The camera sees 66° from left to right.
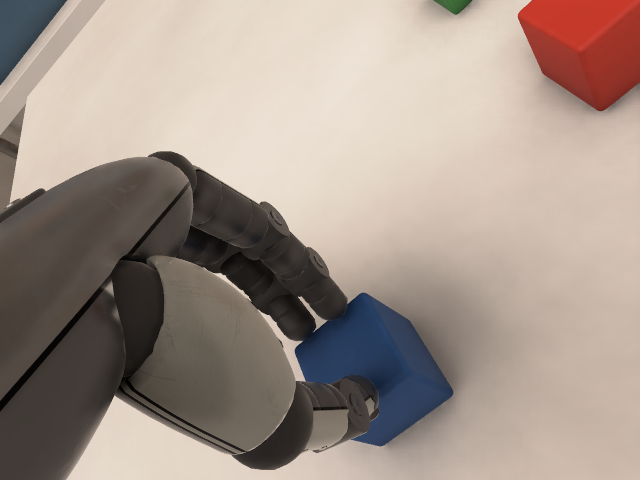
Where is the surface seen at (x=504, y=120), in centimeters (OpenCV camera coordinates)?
(7.5, -4.9, 20.0)

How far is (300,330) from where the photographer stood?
16.3 centimetres

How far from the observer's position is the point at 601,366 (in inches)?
5.62

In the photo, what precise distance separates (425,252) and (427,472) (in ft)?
0.263

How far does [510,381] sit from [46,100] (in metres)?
0.732

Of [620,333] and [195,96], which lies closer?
[620,333]

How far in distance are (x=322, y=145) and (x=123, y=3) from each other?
0.535 m

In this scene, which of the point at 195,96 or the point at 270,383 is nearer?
the point at 270,383

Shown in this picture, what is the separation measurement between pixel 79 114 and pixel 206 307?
0.571 m

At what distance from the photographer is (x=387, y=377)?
0.145m

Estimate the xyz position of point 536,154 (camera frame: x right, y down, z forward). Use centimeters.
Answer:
(8.1, -3.2, 18.4)

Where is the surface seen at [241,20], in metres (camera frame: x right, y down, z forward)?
(-0.064, -0.178, 0.398)

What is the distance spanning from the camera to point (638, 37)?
0.512ft

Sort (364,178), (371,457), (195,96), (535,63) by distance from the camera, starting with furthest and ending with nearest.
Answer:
1. (195,96)
2. (364,178)
3. (535,63)
4. (371,457)

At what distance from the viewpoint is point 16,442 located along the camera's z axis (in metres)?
0.052

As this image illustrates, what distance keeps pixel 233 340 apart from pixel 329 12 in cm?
29.1

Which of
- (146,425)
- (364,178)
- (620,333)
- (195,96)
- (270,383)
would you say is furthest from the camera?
(195,96)

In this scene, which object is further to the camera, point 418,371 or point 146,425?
point 146,425

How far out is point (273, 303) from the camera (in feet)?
0.540

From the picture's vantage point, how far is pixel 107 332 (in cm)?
6.6

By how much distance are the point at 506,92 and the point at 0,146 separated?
5.783 feet

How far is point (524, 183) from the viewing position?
18.2 centimetres

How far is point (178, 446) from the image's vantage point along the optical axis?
236 mm
